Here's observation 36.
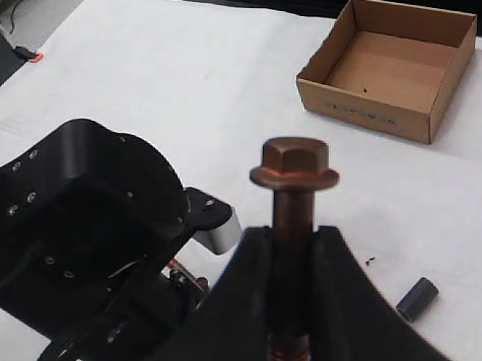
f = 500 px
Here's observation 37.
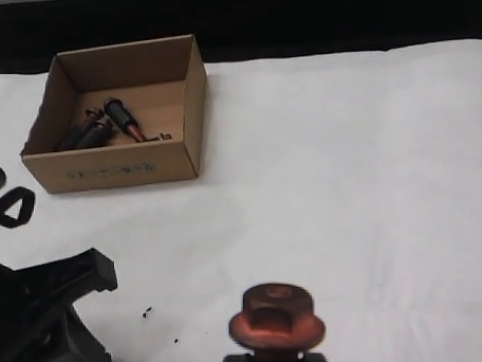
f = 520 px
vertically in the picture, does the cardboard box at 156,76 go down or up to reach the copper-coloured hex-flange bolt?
Down
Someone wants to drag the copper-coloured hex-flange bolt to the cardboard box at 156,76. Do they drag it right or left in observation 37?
Left
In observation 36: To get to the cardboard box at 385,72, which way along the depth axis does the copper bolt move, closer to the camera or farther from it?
Farther
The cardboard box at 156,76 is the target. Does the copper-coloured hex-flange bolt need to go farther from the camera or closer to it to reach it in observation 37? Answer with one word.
Farther
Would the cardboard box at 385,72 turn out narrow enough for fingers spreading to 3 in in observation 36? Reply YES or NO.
NO
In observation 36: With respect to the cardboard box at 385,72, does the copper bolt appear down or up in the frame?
Down
